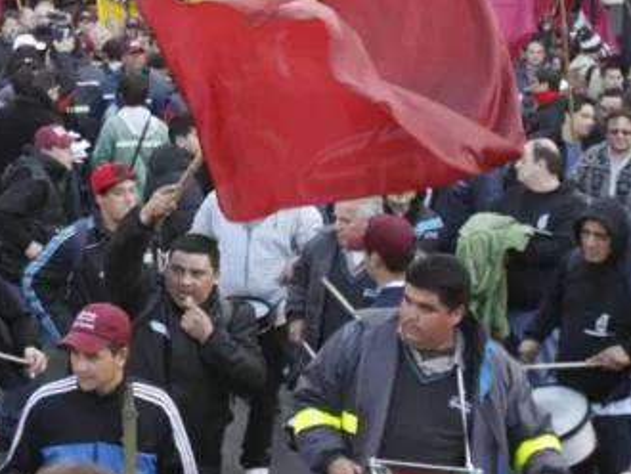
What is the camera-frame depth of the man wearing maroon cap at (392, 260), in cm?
554.3
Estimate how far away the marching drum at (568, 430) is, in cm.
555.1
